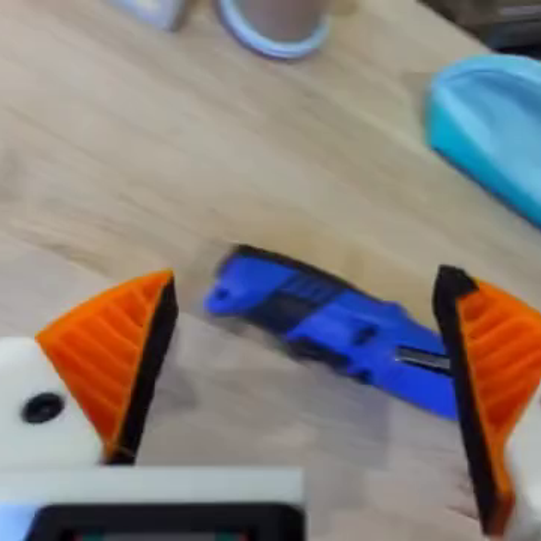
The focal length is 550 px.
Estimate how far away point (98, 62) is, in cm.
33.3
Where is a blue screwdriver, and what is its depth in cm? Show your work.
Position in the image: (323, 326)
Opposite edges: (327, 364), (360, 291)
Span in pixels = sqrt((360 - 327)^2 + (364 - 291)^2) = 80 px
True span ≈ 4.6 cm
Depth = focal length * true span / span in pixels = 550 * 4.6 / 80 = 31.6 cm
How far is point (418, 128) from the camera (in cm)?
41.7
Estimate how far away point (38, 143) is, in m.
0.309
